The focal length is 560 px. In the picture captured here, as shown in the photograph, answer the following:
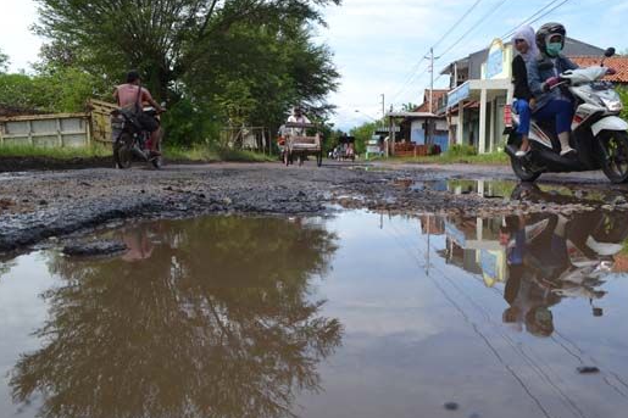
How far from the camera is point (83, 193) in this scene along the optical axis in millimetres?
4879

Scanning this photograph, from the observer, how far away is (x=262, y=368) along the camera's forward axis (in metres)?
1.35

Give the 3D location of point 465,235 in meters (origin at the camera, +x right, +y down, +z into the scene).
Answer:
(0.86, 0.15, 3.16)

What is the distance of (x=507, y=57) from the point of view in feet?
84.3

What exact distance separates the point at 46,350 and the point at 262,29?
2208 centimetres

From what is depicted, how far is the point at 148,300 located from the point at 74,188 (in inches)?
154

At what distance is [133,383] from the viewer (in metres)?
1.27

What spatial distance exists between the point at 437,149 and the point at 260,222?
3036 cm

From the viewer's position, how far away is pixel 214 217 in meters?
3.86

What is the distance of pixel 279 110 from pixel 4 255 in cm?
3473

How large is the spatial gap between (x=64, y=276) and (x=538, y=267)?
1925 millimetres

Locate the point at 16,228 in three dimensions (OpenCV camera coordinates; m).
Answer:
(-1.54, 0.10, 2.96)

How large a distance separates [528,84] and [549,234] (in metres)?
4.11

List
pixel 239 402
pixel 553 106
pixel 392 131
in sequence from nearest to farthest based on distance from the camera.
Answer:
pixel 239 402 → pixel 553 106 → pixel 392 131

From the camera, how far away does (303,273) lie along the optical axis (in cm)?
230

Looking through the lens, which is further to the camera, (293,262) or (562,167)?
(562,167)

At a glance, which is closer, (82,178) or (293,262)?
(293,262)

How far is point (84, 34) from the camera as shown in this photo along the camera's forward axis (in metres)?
18.5

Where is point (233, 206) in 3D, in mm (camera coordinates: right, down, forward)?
(-626, -19, 4381)

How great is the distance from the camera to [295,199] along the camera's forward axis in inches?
191

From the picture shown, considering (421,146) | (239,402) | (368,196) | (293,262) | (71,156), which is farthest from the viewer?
(421,146)

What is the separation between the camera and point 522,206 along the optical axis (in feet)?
14.3

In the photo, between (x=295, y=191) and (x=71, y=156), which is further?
(x=71, y=156)
